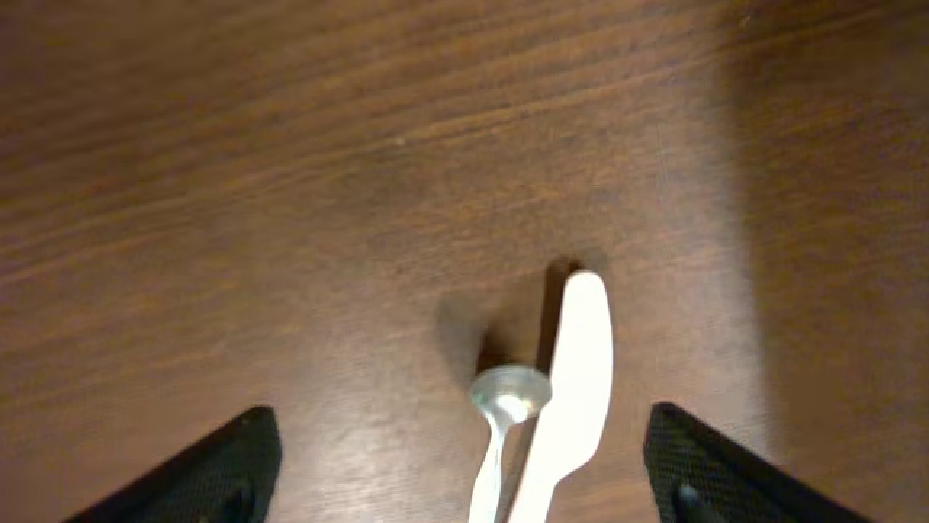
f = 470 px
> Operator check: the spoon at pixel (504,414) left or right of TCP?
right
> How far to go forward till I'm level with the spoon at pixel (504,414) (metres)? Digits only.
0.047
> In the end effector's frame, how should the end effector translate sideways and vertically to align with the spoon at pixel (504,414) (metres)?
right: 0.014; down: 0.041
